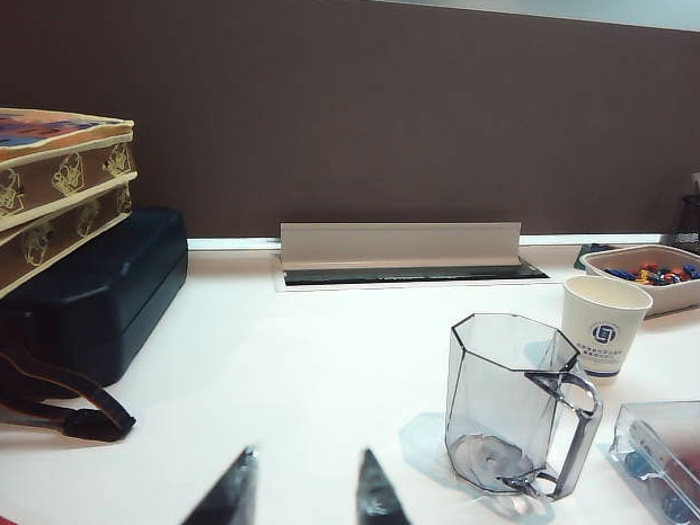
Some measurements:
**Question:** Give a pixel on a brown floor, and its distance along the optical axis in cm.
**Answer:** There isn't a brown floor in this view.

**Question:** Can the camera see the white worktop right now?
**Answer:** yes

